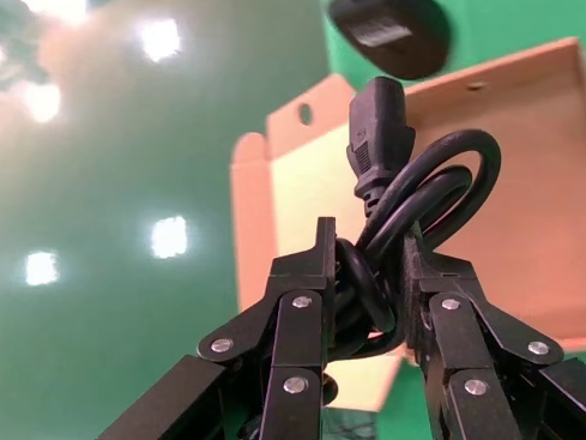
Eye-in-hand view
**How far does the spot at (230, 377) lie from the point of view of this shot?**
Roughly 10.5 centimetres from the viewpoint.

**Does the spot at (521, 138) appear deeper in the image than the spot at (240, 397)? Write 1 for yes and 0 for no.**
1

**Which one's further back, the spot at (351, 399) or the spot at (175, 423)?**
The spot at (351, 399), it's more distant.

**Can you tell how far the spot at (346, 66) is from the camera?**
Roughly 52.8 centimetres.

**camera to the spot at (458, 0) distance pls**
Maybe 47.7 centimetres.

